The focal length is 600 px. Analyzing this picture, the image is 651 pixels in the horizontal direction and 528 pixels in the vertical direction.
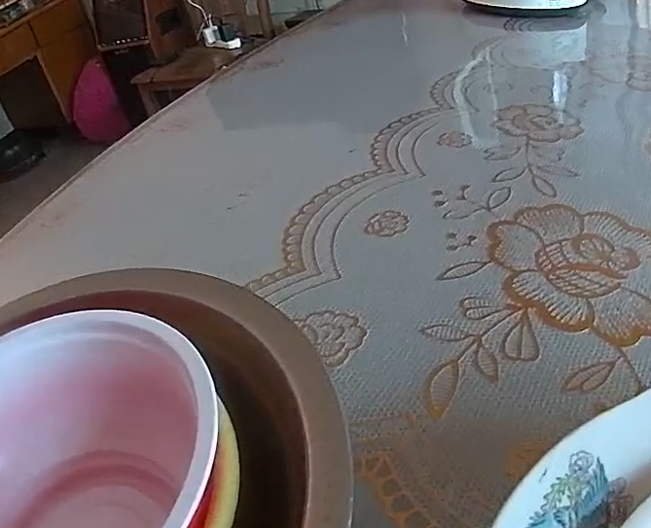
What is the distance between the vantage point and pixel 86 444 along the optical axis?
0.164 metres

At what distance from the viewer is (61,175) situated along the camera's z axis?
2.457 m

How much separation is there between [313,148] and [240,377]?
224 mm

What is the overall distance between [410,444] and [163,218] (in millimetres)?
200

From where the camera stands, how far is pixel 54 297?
189 millimetres

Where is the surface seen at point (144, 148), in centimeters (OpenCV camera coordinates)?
(-12.6, -8.7, 40.9)

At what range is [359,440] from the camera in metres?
0.183

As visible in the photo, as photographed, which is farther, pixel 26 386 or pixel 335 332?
pixel 335 332

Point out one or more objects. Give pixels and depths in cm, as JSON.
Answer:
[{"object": "red bowl", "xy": [31, 492], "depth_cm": 15.8}, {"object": "wide metal basin", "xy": [305, 413], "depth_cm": 12.9}, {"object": "yellow bowl", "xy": [227, 481], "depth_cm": 11.8}, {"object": "larger flowered plate", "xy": [558, 510], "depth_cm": 11.2}]

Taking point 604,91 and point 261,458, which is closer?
point 261,458

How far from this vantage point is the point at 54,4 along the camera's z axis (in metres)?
2.435

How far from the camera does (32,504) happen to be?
15.6 centimetres

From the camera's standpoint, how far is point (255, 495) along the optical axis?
126mm

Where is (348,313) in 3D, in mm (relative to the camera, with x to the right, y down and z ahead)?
(9, 19, 231)

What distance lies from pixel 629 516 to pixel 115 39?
273.0 centimetres

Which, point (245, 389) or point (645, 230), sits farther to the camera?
point (645, 230)

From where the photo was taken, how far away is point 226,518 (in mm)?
113

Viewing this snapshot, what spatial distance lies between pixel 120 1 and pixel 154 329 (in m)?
2.598
